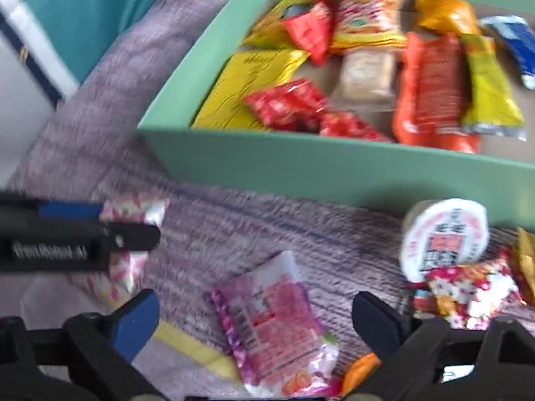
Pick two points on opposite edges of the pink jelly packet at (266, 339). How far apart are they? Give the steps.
Physical span ≈ 4.8 cm
Endpoints: (232, 357), (316, 315)
Apparent span = √((316 - 232)² + (357 - 315)²) = 94 px
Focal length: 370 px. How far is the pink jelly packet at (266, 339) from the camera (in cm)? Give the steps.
Distance from the camera = focal length · physical span / apparent span = 370 · 4.8 / 94 = 18.9 cm
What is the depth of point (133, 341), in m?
0.104
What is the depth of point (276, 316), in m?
0.181
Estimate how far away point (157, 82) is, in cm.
35.0
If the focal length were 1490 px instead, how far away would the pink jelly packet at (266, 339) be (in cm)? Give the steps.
Distance from the camera = focal length · physical span / apparent span = 1490 · 4.8 / 94 = 76.1 cm
